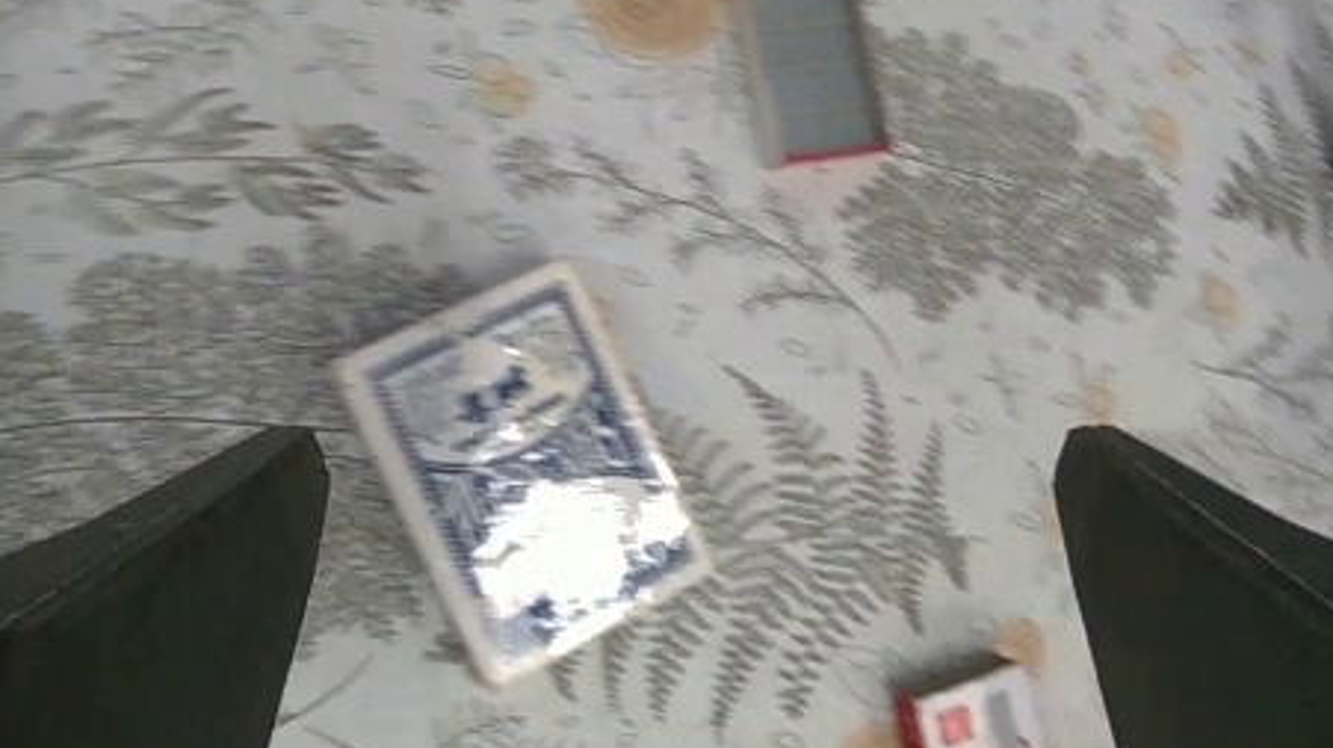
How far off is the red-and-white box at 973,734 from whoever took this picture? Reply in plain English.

The camera is separated from the red-and-white box at 973,734 by 35.3 cm.

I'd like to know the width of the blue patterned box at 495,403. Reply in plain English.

Edge to edge, the blue patterned box at 495,403 spans 6.4 cm.

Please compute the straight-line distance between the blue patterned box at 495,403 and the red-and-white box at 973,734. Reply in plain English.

The vector from the blue patterned box at 495,403 to the red-and-white box at 973,734 has a length of 16.3 cm.

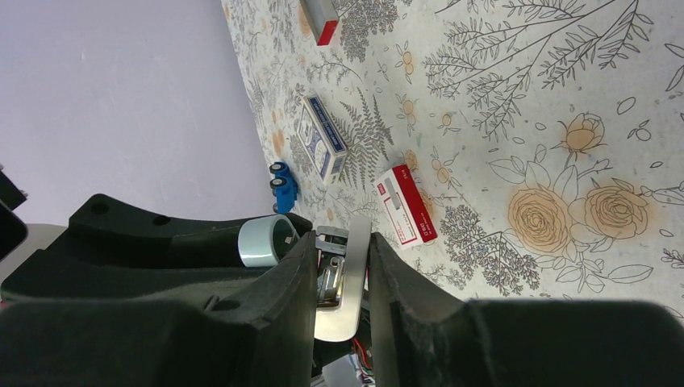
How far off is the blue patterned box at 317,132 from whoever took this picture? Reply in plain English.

The camera is separated from the blue patterned box at 317,132 by 40.1 cm.

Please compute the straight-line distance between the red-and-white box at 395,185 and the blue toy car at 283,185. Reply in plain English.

The vector from the red-and-white box at 395,185 to the blue toy car at 283,185 has a length of 30.3 cm.

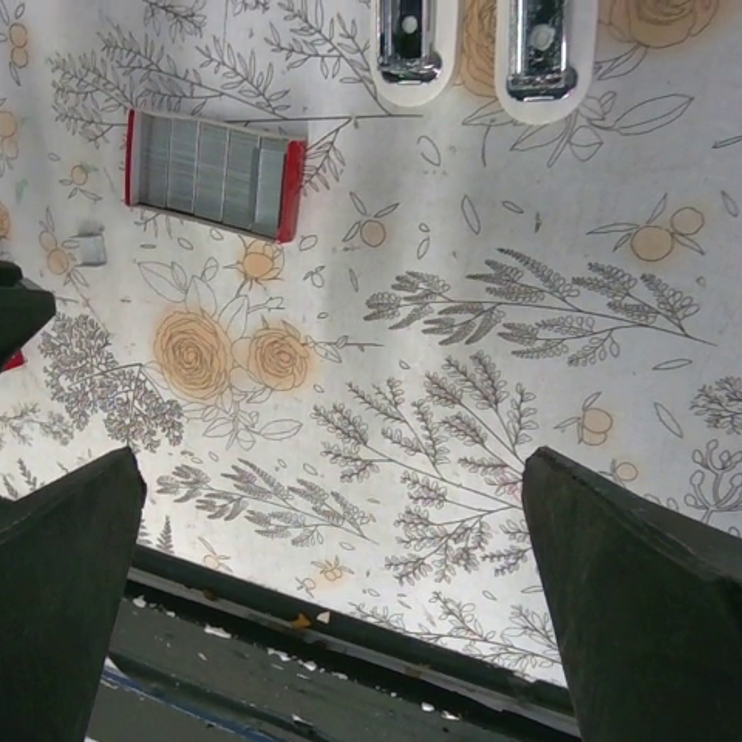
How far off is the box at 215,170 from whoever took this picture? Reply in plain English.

The camera is separated from the box at 215,170 by 24.5 cm.

